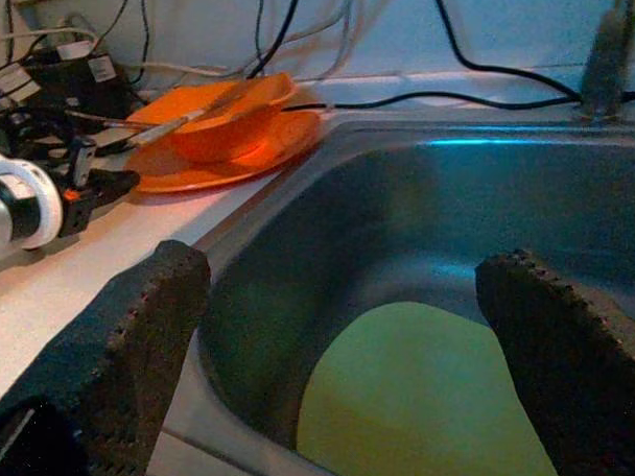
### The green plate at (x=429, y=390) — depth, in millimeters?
351 mm

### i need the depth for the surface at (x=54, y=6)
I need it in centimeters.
69.3 cm

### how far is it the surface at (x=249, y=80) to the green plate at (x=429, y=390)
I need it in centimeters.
39.9 cm

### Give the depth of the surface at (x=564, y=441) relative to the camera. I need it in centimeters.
7.5 cm

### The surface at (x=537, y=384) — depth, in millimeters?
82 mm

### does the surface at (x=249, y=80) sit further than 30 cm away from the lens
yes

